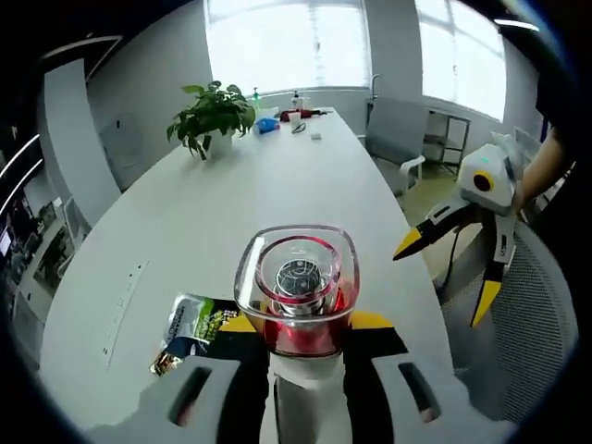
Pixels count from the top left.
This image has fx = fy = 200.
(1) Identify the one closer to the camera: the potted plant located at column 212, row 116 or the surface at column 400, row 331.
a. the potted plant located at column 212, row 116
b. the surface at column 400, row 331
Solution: b.
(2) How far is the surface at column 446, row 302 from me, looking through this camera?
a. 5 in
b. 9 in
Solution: b.
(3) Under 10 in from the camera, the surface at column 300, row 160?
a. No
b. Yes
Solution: a.
